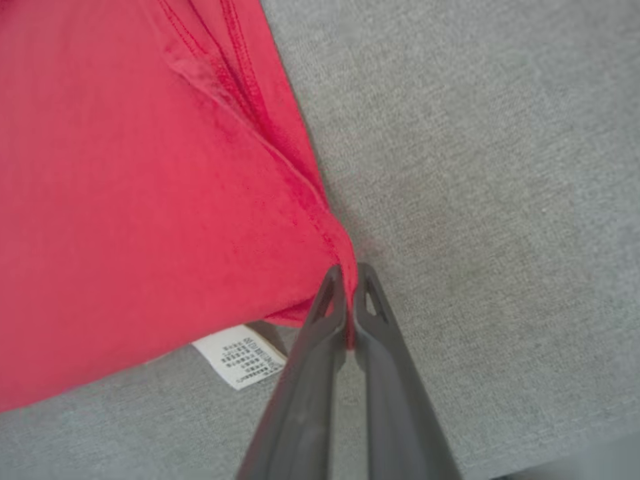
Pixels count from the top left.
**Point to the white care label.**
(240, 355)

